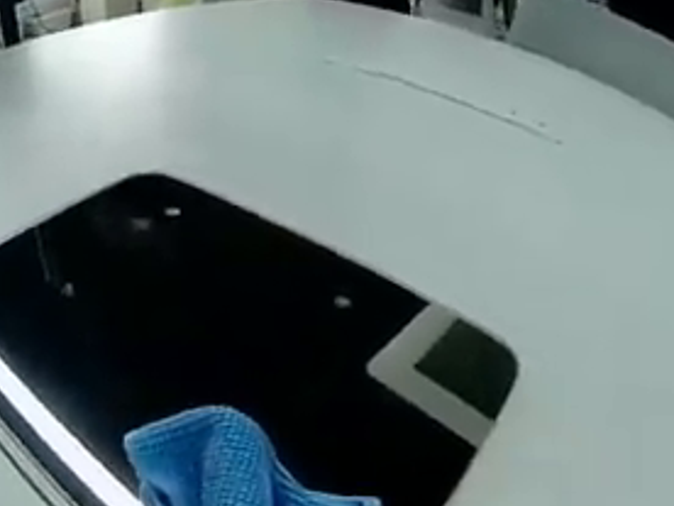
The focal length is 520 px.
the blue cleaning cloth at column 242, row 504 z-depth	10.4 cm
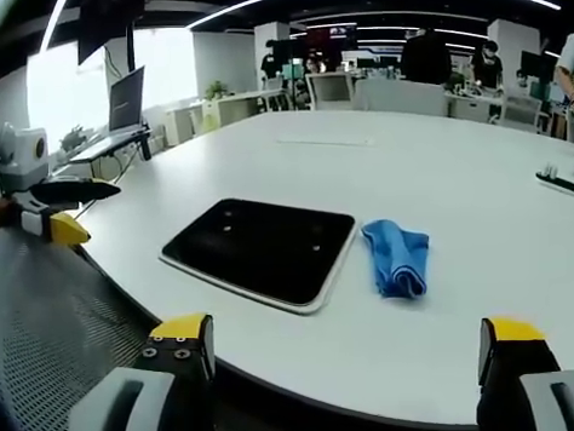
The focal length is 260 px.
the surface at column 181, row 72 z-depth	447.5 cm
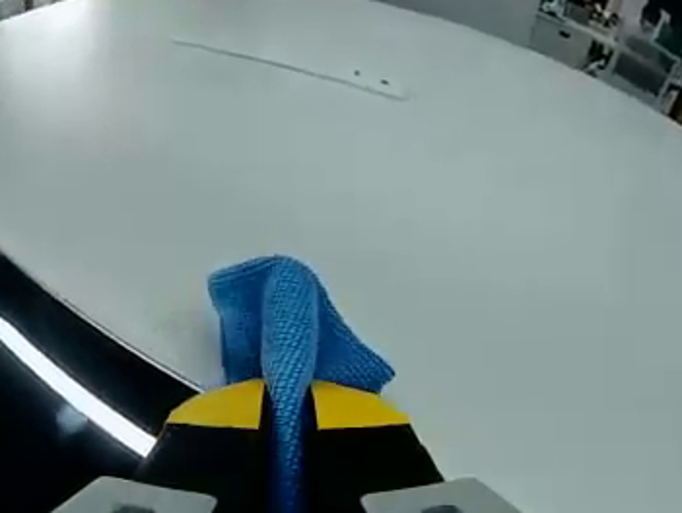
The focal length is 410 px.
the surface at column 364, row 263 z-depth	22.2 cm
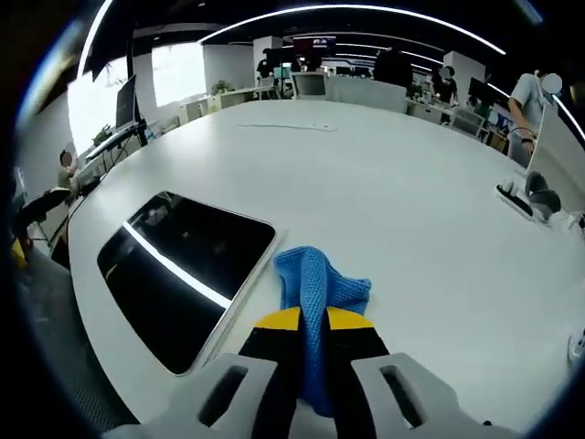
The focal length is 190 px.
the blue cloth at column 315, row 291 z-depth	10.7 cm
